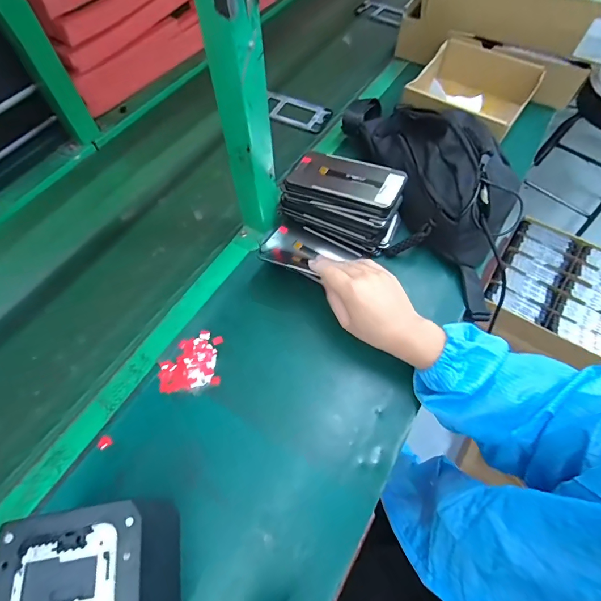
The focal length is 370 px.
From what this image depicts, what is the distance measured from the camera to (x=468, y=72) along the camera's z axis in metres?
0.70

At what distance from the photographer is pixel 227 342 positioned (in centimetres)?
47.9

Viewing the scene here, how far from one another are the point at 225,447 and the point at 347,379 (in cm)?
16.4

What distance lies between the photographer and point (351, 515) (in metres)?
0.40

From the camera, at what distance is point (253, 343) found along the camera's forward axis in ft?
1.56

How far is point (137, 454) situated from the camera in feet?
1.35

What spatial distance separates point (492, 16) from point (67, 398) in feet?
3.05

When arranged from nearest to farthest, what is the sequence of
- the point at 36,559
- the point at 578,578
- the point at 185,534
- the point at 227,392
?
the point at 578,578 → the point at 36,559 → the point at 185,534 → the point at 227,392

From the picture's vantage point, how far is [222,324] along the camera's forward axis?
490mm

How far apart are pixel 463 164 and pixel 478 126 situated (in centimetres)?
9.4

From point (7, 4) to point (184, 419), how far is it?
601 millimetres

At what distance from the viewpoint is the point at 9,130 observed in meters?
0.62

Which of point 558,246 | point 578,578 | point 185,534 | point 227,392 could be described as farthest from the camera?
point 558,246

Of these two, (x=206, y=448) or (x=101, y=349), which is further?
(x=101, y=349)

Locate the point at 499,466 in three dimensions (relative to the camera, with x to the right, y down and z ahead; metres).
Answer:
(0.222, 0.185, 0.410)

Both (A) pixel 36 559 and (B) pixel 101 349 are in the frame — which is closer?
(A) pixel 36 559

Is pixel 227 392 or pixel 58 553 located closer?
pixel 58 553

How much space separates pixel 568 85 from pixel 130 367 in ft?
2.89

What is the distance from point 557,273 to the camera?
3.439 feet

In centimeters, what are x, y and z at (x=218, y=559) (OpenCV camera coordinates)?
(-8.4, 26.3, 37.2)

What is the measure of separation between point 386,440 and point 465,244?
284mm

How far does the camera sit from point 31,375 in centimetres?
46.9

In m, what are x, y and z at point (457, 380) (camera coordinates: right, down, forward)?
(0.164, 0.083, 0.384)
